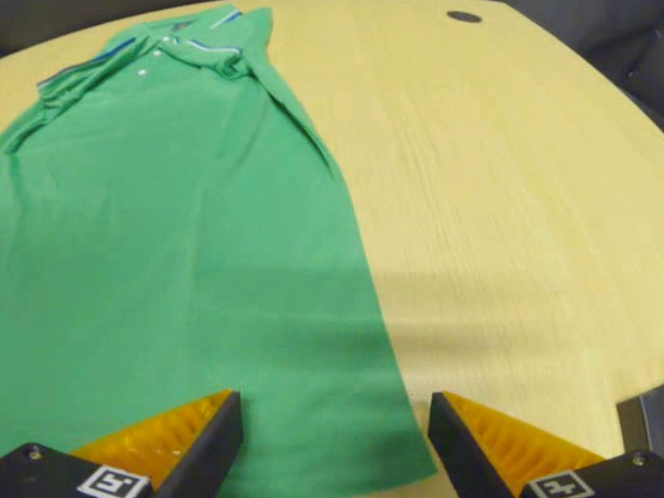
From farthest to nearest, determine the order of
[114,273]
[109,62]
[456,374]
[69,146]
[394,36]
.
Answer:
[394,36]
[109,62]
[69,146]
[114,273]
[456,374]

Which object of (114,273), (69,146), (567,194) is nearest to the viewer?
(114,273)

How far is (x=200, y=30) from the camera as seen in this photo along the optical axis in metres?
0.41

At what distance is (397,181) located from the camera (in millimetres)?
247

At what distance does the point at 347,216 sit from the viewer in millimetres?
228

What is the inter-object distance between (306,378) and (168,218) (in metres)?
0.14

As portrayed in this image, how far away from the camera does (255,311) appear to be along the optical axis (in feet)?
0.62

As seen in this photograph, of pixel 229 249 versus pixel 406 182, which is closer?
pixel 229 249

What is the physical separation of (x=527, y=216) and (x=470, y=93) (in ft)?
0.54

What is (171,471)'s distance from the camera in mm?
84

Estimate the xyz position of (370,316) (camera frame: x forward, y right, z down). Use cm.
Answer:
(19.0, 1.9, 3.9)

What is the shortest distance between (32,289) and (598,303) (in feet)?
1.15

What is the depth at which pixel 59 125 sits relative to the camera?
0.29 meters

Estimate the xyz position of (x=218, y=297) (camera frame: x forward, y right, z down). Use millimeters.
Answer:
(195, -59, 29)

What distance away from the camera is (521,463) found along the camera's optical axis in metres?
0.09

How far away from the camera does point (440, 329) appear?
185 millimetres

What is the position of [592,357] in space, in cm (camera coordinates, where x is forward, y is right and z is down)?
(16.9, 14.3, 7.0)

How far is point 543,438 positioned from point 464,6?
2.240 feet

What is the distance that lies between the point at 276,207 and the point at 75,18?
71.4 centimetres

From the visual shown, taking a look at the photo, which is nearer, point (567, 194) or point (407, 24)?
point (567, 194)

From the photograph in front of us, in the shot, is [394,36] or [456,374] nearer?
[456,374]

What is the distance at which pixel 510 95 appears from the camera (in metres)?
0.32

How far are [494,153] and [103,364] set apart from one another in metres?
0.30
